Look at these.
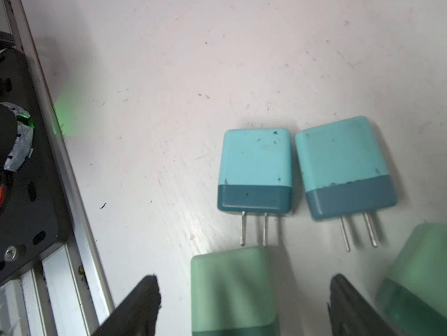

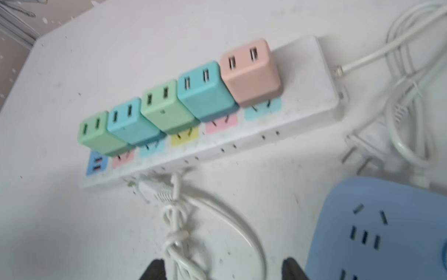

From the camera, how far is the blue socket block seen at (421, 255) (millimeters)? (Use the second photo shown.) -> Roughly 137mm
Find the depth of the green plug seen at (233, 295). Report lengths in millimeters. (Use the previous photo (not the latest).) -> Roughly 126mm
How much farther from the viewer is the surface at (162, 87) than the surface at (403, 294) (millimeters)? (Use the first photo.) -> Roughly 96mm
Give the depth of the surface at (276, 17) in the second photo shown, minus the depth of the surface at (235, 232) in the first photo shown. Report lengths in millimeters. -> 139mm
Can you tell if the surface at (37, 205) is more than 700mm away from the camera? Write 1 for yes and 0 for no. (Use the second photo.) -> 0
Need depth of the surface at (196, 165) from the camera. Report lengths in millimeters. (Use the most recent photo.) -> Roughly 268mm
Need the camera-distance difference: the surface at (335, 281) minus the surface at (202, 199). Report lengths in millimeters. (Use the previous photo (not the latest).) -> Roughly -81mm
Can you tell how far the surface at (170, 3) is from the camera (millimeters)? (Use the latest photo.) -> Roughly 431mm
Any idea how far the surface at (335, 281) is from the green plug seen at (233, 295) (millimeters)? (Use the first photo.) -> Roughly 55mm
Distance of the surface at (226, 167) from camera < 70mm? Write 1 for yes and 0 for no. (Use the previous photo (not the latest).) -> 0
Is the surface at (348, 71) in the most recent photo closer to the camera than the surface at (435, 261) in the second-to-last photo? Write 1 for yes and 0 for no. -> 0
